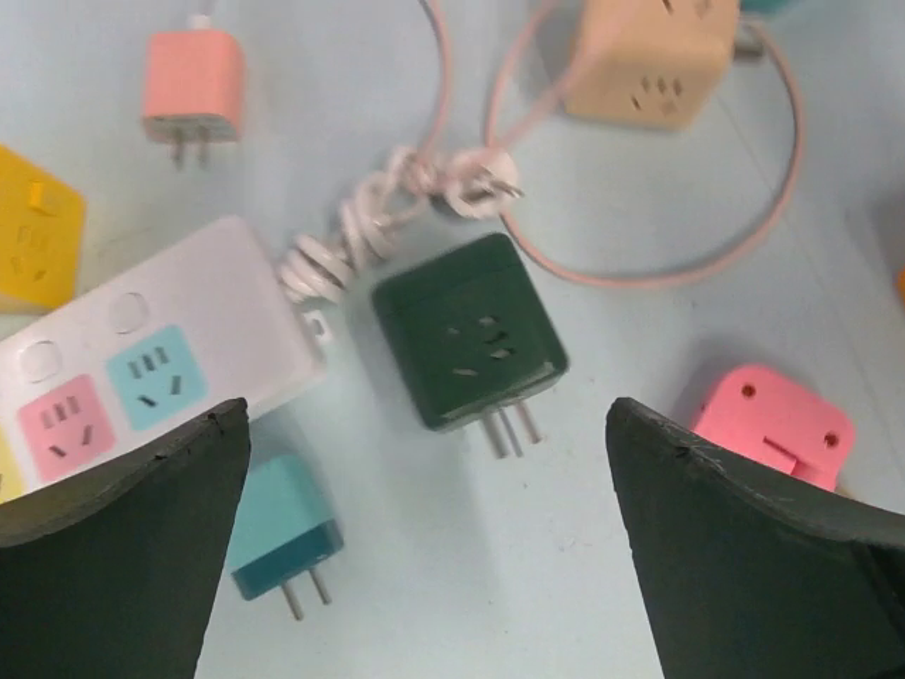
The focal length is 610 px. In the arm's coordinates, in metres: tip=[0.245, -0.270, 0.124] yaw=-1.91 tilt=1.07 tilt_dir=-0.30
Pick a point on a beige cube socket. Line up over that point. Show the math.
Beige cube socket: at (651, 81)
Spot straight below the gripper: (439, 431)
Gap right in the picture ≈ 0.085 m
Gap up in the picture ≈ 0.139 m
Picture right, in the arm's axes = (cos(yaw), sin(yaw)) = (cos(-1.91), sin(-1.91)) = (-0.333, -0.943)
Picture up, in the arm's axes = (-sin(yaw), cos(yaw)) = (0.943, -0.333)
Move = gap right × picture right + gap up × picture up = 0.085 × (-0.333, -0.943) + 0.139 × (0.943, -0.333) = (0.103, -0.126) m
Goal = tip + move = (0.245, -0.270) + (0.103, -0.126) = (0.348, -0.396) m
Distance to move = √(0.103² + (-0.126)²) = 0.163 m
Lined up to begin with (within 0.02 m)? 0.163 ≥ 0.02, so no
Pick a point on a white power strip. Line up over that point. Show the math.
White power strip: at (184, 338)
Spot straight below the gripper: (439, 431)
Gap right in the picture ≈ -0.106 m
Gap up in the picture ≈ 0.039 m
Picture right, in the arm's axes = (cos(yaw), sin(yaw)) = (cos(-1.91), sin(-1.91)) = (-0.333, -0.943)
Picture up, in the arm's axes = (-sin(yaw), cos(yaw)) = (0.943, -0.333)
Move = gap right × picture right + gap up × picture up = -0.106 × (-0.333, -0.943) + 0.039 × (0.943, -0.333) = (0.072, 0.087) m
Goal = tip + move = (0.245, -0.270) + (0.072, 0.087) = (0.317, -0.183) m
Distance to move = √(0.072² + 0.087²) = 0.113 m
Lined up to begin with (within 0.02 m)? 0.113 ≥ 0.02, so no
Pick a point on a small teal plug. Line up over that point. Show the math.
Small teal plug: at (284, 529)
Spot straight below the gripper: (439, 431)
Gap right in the picture ≈ -0.062 m
Gap up in the picture ≈ -0.036 m
Picture right, in the arm's axes = (cos(yaw), sin(yaw)) = (cos(-1.91), sin(-1.91)) = (-0.333, -0.943)
Picture up, in the arm's axes = (-sin(yaw), cos(yaw)) = (0.943, -0.333)
Move = gap right × picture right + gap up × picture up = -0.062 × (-0.333, -0.943) + (-0.036) × (0.943, -0.333) = (-0.013, 0.070) m
Goal = tip + move = (0.245, -0.270) + (-0.013, 0.070) = (0.232, -0.200) m
Distance to move = √((-0.013)² + 0.070²) = 0.071 m
Lined up to begin with (within 0.02 m)? 0.071 ≥ 0.02, so no
